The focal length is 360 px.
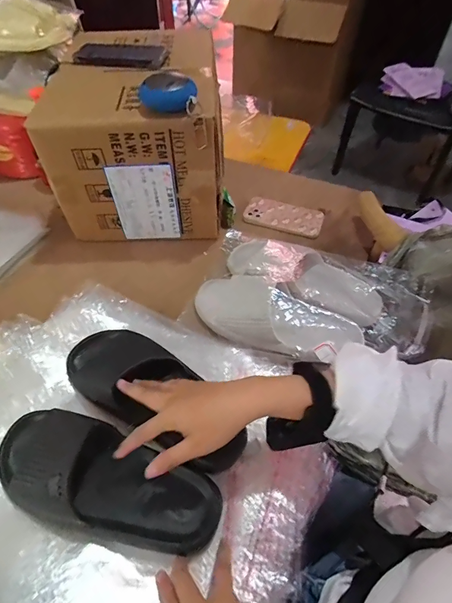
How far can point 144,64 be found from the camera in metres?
0.626

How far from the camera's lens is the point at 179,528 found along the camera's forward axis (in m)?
0.382

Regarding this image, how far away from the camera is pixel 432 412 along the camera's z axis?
34.7cm

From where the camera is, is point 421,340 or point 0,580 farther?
point 421,340

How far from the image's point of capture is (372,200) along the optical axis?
2.327ft

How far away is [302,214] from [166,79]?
14.17 inches

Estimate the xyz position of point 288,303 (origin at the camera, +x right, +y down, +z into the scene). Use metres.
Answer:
(0.091, 0.004, 0.525)

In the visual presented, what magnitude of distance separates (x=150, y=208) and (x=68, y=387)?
0.328 meters

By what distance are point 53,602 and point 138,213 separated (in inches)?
21.26

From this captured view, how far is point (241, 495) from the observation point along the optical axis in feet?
1.374

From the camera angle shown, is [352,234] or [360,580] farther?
[352,234]

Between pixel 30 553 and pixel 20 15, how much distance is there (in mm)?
829

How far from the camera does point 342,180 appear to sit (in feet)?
5.687

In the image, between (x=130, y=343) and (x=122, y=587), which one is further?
(x=130, y=343)

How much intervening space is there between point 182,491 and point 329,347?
0.265 m

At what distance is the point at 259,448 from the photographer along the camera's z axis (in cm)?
44.6

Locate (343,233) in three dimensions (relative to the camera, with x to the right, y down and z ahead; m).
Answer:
(0.239, -0.138, 0.736)

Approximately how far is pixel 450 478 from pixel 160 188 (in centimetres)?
55.7

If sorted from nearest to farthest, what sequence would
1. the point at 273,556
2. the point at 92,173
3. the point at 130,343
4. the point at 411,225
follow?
the point at 273,556 < the point at 130,343 < the point at 92,173 < the point at 411,225

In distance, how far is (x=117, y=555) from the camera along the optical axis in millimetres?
379

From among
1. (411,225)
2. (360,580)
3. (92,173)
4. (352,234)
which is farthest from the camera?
(411,225)

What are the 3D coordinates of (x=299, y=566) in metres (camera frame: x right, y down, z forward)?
(0.081, 0.294, 0.397)

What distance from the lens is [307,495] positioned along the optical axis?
0.438 m
